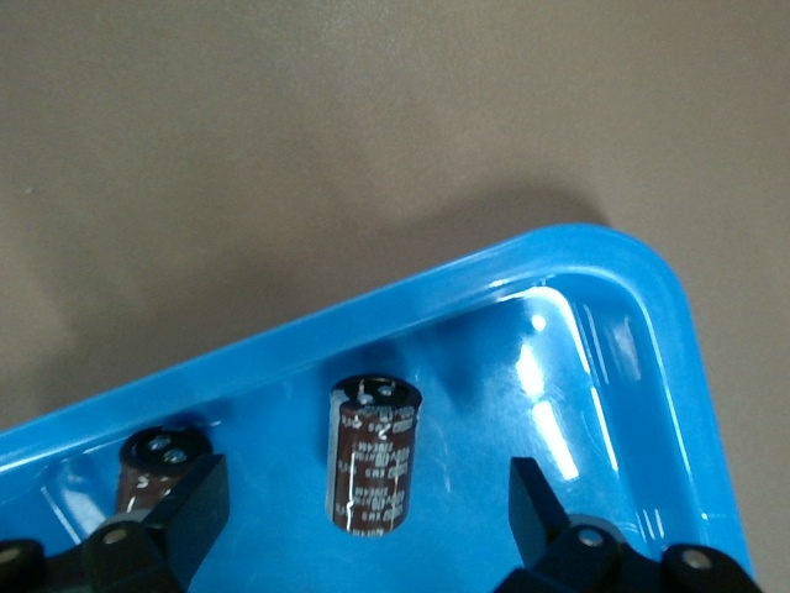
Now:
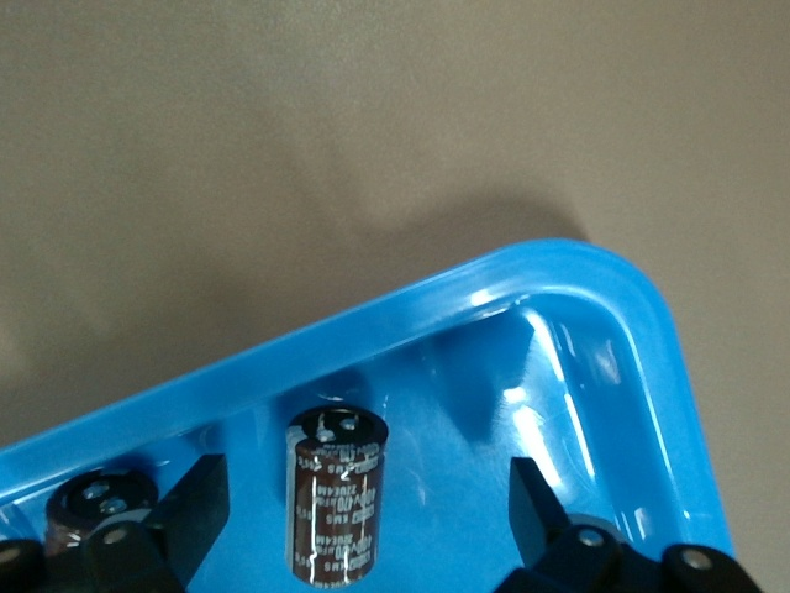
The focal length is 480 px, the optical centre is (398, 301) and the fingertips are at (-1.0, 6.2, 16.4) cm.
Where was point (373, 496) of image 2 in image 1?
[407, 454]
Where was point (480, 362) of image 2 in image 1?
[509, 338]
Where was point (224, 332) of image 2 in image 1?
[273, 306]
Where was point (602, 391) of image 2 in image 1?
[621, 370]
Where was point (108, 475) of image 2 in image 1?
[168, 430]
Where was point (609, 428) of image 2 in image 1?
[626, 404]
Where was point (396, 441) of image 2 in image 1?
[427, 410]
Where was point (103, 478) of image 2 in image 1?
[164, 433]
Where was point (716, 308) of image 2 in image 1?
[732, 294]
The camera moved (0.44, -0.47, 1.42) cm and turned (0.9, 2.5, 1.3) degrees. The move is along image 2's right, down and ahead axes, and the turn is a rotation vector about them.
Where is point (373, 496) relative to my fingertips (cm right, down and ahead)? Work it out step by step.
Same point in image 1: (407, 454)
Lens distortion: small
Corrected for the turn = (407, 454) rotated by (-0.9, -2.5, -1.3) degrees = (390, 462)
Shift in y = 462 - 496 = -34 px
Pixels from centre = 462 - 301 = 161 px
Depth = (focal length * move down - pixels from centre * move ahead) / shift = (480 * (-0.47) - 161 * 1.42) / (-34) = (-225.6 - 228.62) / (-34) = -454.22 / (-34) = 13.4 cm
Right of the camera = (x - centre x) * depth / focal length = (373 - 398) * 13.4 / 480 = -0.7 cm
Down from the camera = (y - centre y) * depth / focal length = (496 - 301) * 13.4 / 480 = 5.4 cm
From the fingertips = (right, down, depth) - fingertips = (-0.7, 5.4, 13.4) - (-1.0, 6.2, 16.4) = (0.3, -0.8, -3.0) cm
Would closing now pinch that exact spot? maybe
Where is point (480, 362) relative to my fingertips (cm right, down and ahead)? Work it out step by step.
Same point in image 1: (509, 338)
Lens distortion: small
Corrected for the turn = (509, 338) rotated by (-0.9, -2.5, -1.3) degrees = (488, 343)
Shift in y = 343 - 362 = -19 px
Pixels from centre = 343 - 301 = 42 px
Depth = (focal length * move down - pixels from centre * move ahead) / shift = (480 * (-0.47) - 42 * 1.42) / (-19) = (-225.6 - 59.64) / (-19) = -285.24 / (-19) = 15.0 cm
Right of the camera = (x - centre x) * depth / focal length = (480 - 398) * 15.0 / 480 = 2.6 cm
Down from the camera = (y - centre y) * depth / focal length = (362 - 301) * 15.0 / 480 = 1.9 cm
From the fingertips = (right, down, depth) - fingertips = (2.6, 1.9, 15.0) - (-1.0, 6.2, 16.4) = (3.6, -4.3, -1.4) cm
Would closing now pinch that exact spot? no
